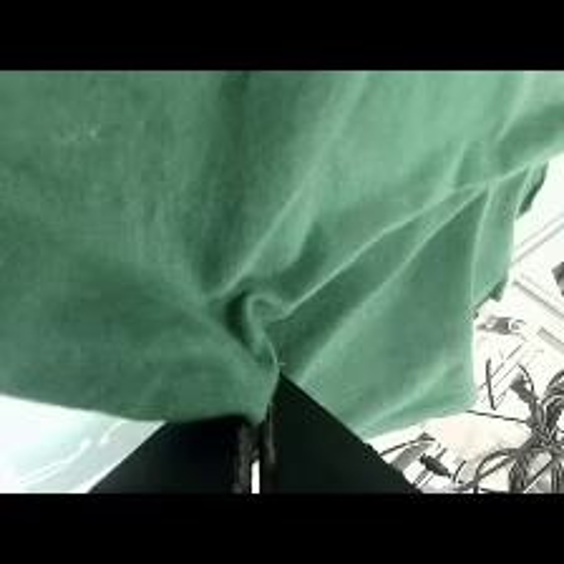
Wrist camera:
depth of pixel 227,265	5.3 inches
